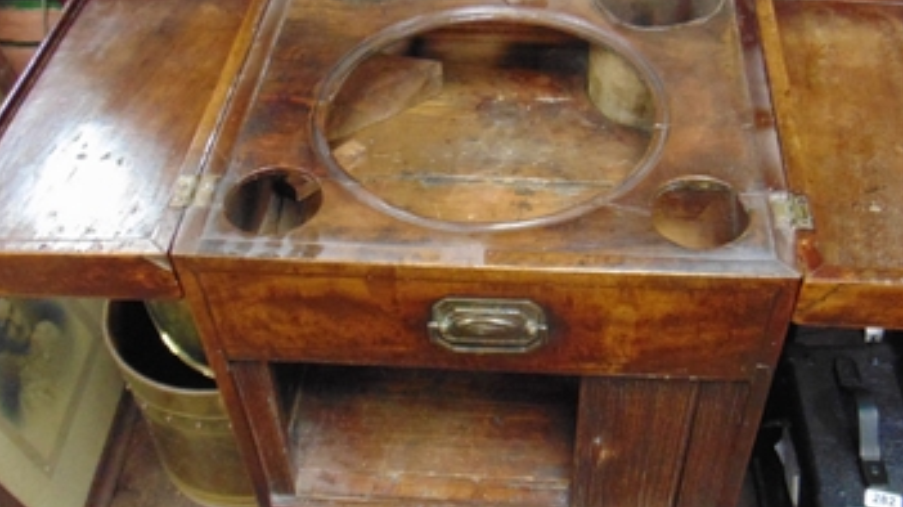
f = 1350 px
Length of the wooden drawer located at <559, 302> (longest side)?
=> about 432 mm
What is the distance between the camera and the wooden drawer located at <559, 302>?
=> about 993 mm
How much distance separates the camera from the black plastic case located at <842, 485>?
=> about 1438 mm
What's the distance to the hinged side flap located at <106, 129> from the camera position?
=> about 1125 mm
